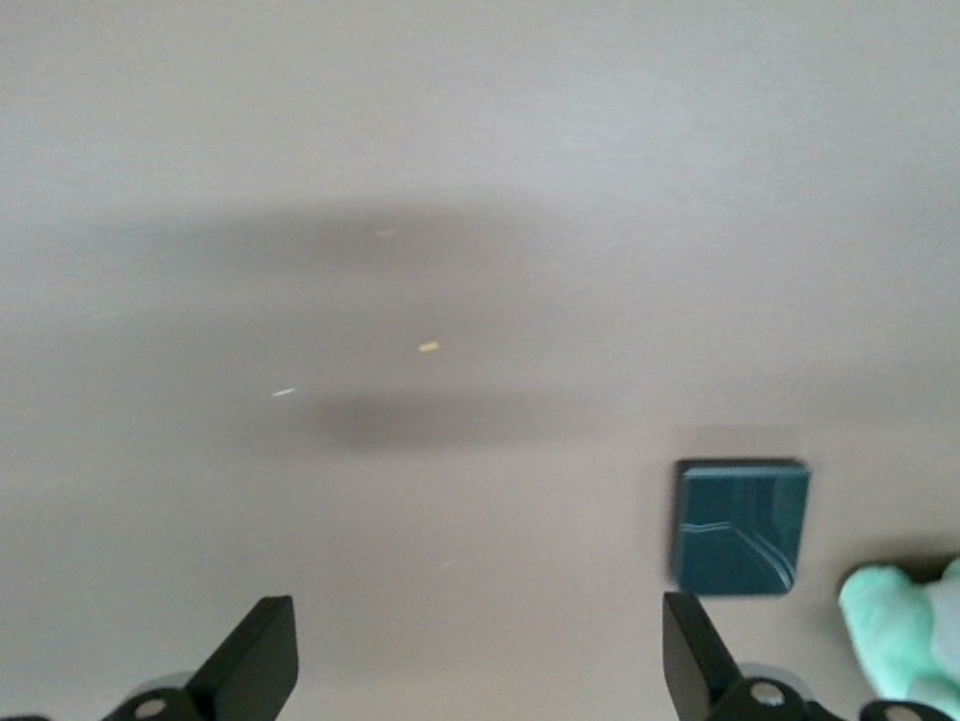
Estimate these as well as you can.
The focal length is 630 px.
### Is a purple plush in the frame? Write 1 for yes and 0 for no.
0

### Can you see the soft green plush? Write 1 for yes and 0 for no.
1

